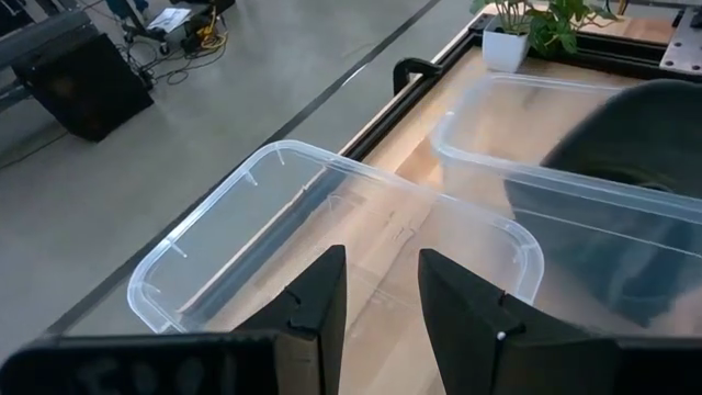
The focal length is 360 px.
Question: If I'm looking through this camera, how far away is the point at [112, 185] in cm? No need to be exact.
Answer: Around 200 cm.

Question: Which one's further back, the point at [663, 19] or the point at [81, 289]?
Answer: The point at [81, 289].

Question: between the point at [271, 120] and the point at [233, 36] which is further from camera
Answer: The point at [233, 36].

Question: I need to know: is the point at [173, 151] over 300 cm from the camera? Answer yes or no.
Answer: No.

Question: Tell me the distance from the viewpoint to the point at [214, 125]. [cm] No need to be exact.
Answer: Around 222 cm.

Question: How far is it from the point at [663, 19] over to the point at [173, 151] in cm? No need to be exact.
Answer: Around 221 cm.

